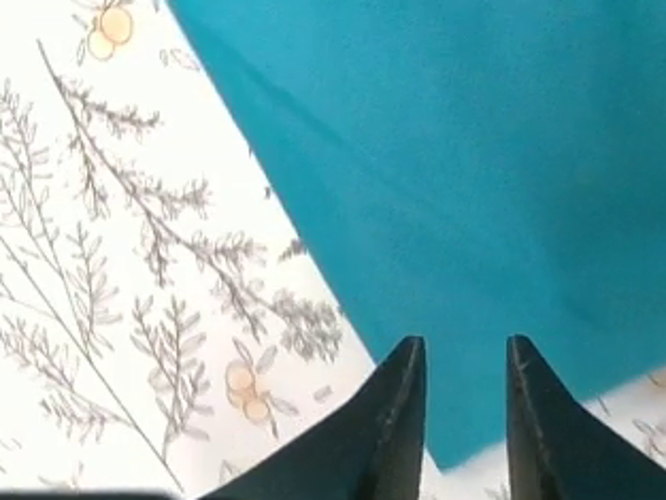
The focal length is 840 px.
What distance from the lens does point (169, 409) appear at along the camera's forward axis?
26.3cm

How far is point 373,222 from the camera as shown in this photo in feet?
0.730

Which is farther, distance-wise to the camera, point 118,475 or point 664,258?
point 118,475

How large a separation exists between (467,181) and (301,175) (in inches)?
1.79

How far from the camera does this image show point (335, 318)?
23.8 cm

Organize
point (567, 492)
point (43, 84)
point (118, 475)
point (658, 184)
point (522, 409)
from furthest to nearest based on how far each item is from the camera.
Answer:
point (118, 475), point (43, 84), point (658, 184), point (522, 409), point (567, 492)

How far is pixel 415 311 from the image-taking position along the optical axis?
0.224 meters

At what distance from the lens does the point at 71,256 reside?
262 mm

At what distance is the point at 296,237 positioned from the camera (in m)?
0.237

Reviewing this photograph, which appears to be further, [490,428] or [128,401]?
[128,401]

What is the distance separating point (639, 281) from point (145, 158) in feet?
0.461

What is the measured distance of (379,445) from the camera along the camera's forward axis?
94mm

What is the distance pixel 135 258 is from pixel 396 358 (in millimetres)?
140

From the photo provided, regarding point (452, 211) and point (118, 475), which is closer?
point (452, 211)

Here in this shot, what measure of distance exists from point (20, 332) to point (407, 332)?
0.124m

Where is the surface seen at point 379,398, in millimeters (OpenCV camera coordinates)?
(6, 20, 111)

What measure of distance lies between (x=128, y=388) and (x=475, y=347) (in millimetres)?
109

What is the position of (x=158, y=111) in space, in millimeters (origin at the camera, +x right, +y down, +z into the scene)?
(-47, -38, 243)

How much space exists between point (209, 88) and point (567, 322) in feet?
0.379

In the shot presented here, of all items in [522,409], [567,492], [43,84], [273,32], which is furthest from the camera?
[43,84]

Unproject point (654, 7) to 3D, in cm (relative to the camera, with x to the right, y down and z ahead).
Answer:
(7.5, -5.7, 18.6)

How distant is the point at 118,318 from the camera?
261mm

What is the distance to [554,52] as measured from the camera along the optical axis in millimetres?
196
